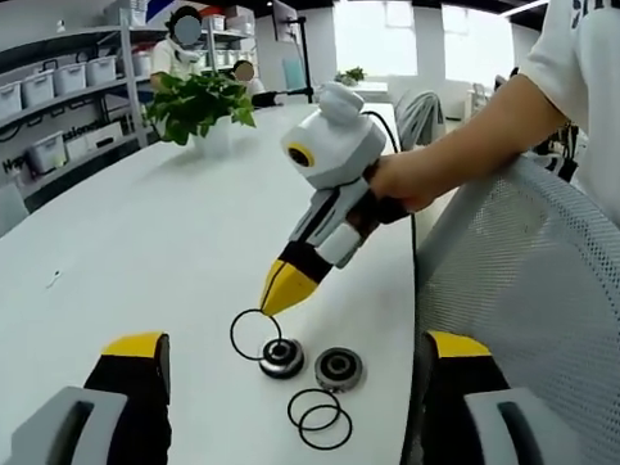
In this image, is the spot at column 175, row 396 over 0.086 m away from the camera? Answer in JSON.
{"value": true}
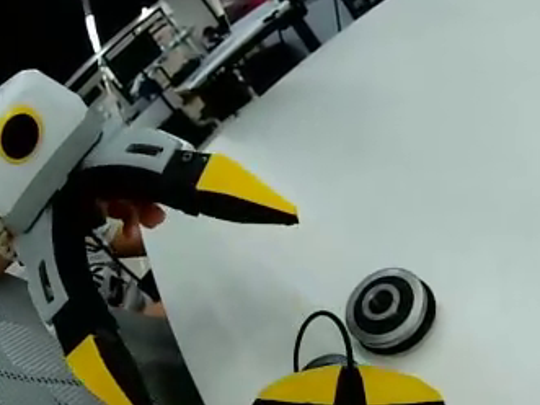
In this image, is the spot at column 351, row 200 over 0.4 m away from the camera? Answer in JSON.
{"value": false}
